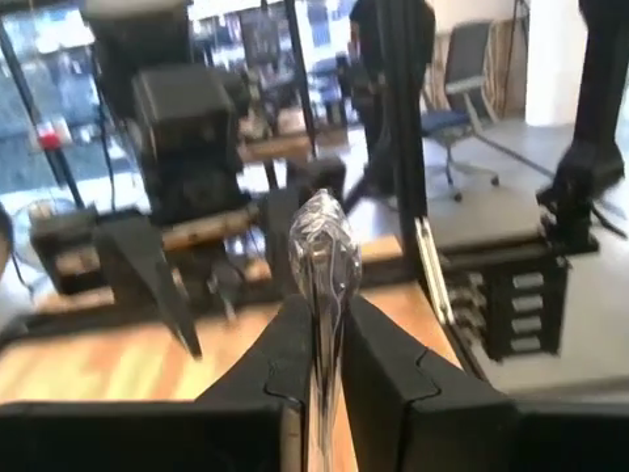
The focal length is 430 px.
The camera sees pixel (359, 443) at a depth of 8.0 cm.
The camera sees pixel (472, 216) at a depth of 314.7 cm.
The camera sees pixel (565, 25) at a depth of 418.7 cm.
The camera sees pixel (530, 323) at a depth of 74.1 cm.
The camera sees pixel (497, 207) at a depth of 322.6 cm.
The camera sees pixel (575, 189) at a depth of 66.2 cm.
